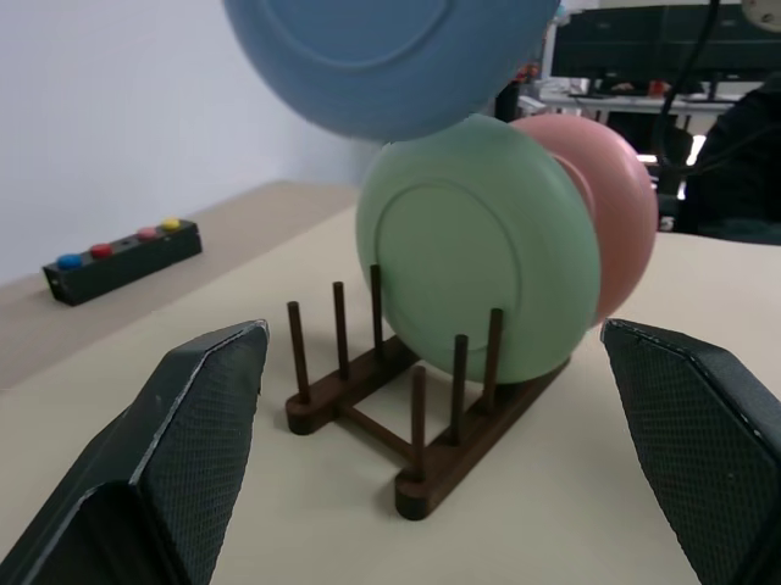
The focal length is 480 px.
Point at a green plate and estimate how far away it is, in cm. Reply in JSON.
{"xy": [476, 226], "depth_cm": 27.0}
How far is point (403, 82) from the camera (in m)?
0.218
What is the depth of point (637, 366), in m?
0.089
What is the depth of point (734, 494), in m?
0.063
